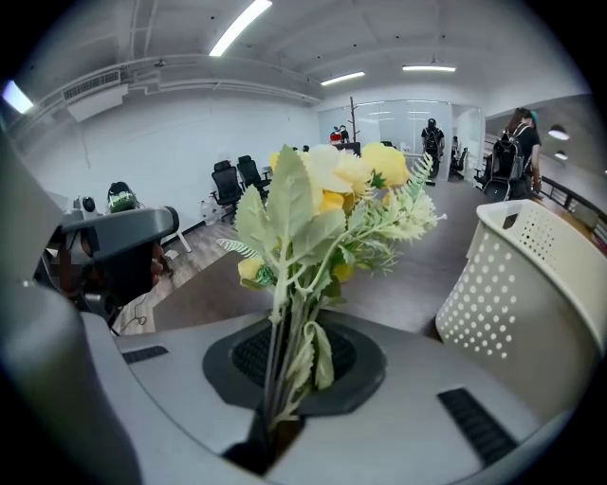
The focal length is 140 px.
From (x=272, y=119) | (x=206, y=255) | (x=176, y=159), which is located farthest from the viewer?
(x=272, y=119)

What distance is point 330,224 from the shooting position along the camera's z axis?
3.08 inches

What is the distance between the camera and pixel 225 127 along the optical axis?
2.60 metres

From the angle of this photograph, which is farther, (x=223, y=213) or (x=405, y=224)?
(x=223, y=213)

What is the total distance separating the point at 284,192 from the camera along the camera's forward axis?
0.08 meters

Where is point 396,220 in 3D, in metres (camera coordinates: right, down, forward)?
(0.067, -0.013, 0.090)

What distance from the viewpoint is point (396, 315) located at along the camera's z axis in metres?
0.15

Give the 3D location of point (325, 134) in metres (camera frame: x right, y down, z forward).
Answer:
(0.890, -3.727, 4.485)

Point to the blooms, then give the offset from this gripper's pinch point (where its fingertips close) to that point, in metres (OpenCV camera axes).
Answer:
[332, 186], offset (0.027, -0.086, -0.019)

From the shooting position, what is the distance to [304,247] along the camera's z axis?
8.0 centimetres

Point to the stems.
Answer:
(285, 380)

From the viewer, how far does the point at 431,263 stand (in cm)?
20.4

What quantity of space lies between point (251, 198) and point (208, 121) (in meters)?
3.92

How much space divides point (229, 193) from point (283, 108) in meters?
3.27

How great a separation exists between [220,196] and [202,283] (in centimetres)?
294.9

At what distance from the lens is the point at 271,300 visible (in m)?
0.21

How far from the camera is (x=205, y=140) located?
240.4 centimetres

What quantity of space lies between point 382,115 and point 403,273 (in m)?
5.14
